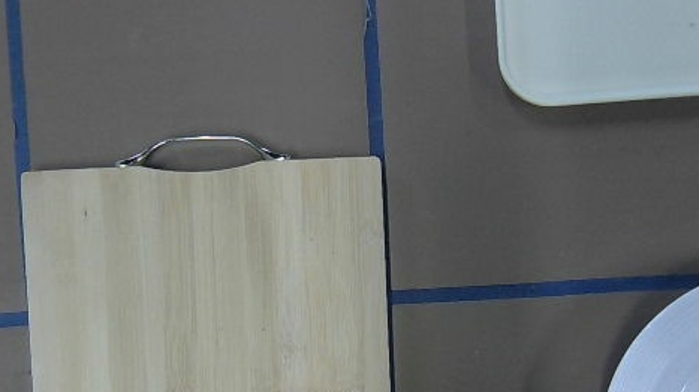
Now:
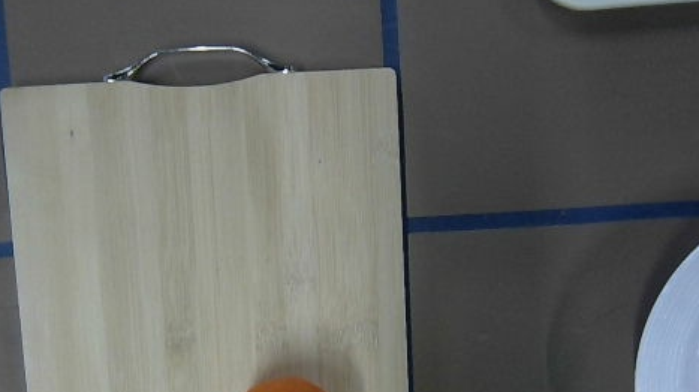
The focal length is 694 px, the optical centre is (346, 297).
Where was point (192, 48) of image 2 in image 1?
[197, 137]
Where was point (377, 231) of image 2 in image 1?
[364, 303]
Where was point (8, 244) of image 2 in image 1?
[23, 314]
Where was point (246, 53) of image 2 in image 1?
[245, 142]
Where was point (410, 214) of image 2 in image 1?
[394, 287]
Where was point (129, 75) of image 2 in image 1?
[139, 161]
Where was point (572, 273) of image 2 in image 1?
[543, 341]
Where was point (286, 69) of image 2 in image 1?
[282, 157]
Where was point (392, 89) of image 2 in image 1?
[378, 175]
